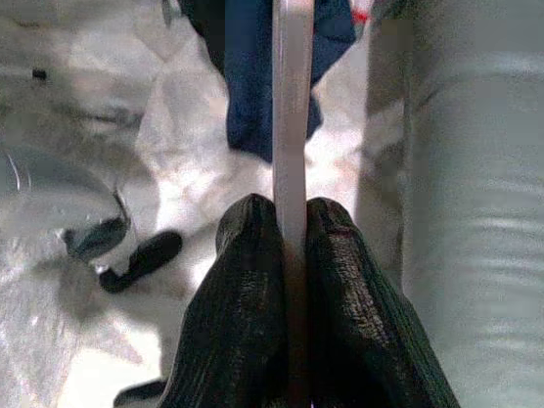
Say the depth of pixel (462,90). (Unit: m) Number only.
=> 0.501
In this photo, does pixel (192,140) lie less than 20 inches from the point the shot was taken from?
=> no
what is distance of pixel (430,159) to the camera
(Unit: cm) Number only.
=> 49.9
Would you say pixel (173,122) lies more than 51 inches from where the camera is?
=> no
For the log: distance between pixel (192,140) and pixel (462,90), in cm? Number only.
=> 56.0
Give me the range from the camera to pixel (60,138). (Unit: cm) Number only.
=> 88.3
